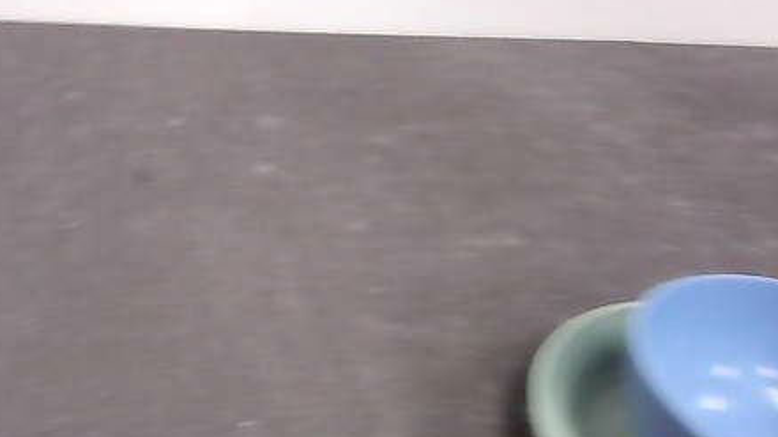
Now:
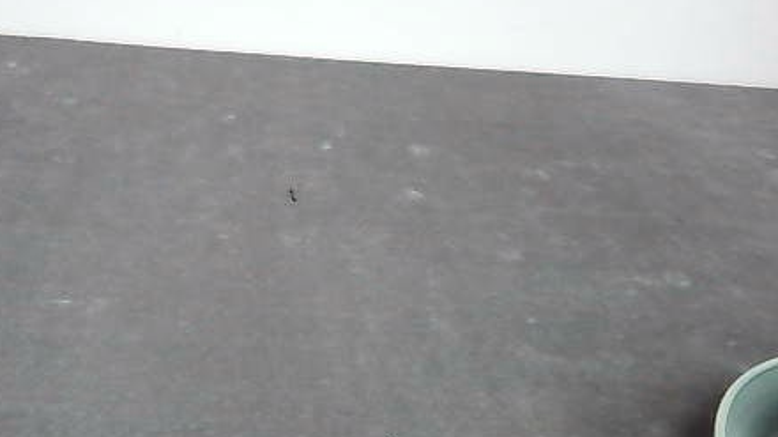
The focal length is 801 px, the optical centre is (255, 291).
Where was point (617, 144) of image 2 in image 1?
[455, 105]
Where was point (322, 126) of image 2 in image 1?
[171, 101]
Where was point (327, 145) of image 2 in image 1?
[176, 121]
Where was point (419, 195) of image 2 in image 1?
[268, 169]
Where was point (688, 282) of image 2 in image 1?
[517, 240]
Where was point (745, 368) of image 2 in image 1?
[565, 323]
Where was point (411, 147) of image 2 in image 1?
[259, 119]
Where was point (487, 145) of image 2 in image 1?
[333, 114]
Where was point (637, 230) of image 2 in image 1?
[472, 192]
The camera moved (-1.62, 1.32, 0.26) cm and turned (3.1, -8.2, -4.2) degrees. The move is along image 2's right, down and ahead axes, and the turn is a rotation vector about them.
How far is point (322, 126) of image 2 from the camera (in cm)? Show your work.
Same point in image 1: (171, 101)
Lens distortion: small
Without the rotation = (171, 101) rotated by (-3.1, 8.2, 4.2) degrees = (299, 145)
Shift in x = 299 − 322 = -23 px
Pixels from centre = 299 − 255 = 44 px
Depth = (focal length × move right − pixels from centre × move ahead) / shift = (801 × (-1.62) − 44 × 0.26) / (-23) = (-1297.62 − 11.44) / (-23) = -1309.06 / (-23) = 56.9 cm
